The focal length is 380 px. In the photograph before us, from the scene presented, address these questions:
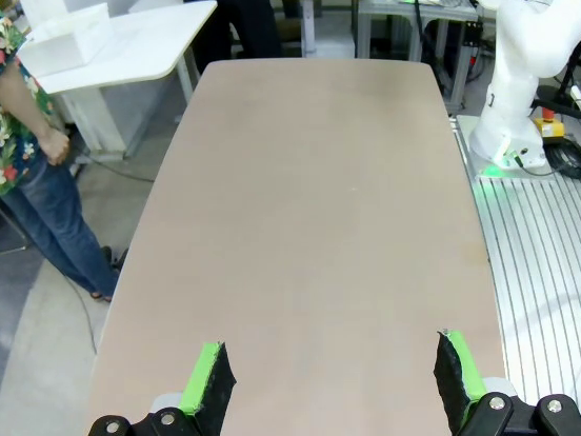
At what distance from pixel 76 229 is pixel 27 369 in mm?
826

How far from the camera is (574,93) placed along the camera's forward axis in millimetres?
961

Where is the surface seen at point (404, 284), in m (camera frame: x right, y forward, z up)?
(0.172, 0.552, -0.100)

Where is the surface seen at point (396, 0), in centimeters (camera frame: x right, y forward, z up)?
(54.1, 170.2, 112.7)

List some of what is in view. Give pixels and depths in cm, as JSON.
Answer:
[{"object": "basket", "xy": [73, 38], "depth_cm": 103.8}]

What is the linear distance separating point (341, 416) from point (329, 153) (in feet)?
1.586

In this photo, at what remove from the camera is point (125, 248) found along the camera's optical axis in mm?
1764

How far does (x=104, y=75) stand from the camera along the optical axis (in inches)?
41.90

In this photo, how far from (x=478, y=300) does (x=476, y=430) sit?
0.517 m

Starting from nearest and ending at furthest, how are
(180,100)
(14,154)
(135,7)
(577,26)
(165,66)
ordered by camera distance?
(577,26) < (14,154) < (165,66) < (135,7) < (180,100)

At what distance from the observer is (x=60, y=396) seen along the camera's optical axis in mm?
1285

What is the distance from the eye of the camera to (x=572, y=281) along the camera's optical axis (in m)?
0.668

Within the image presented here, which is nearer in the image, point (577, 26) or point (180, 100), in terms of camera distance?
point (577, 26)

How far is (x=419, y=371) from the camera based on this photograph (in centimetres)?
46.8

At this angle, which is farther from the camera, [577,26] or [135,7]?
[135,7]

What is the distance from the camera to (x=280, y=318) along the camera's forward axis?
1.748 ft

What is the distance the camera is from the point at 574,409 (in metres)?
0.070

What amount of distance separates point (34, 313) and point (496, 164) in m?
2.007
